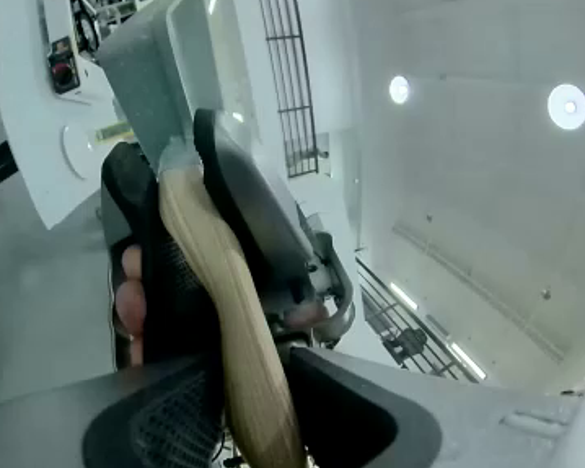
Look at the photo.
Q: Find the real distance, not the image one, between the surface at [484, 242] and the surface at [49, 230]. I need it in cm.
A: 538.1 centimeters
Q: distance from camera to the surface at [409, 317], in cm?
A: 411.9 centimeters
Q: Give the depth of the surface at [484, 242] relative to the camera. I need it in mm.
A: 3980 millimeters
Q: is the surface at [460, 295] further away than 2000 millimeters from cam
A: yes
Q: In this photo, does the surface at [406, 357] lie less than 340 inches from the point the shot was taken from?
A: yes
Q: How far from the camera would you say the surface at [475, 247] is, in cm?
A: 418.2 centimeters
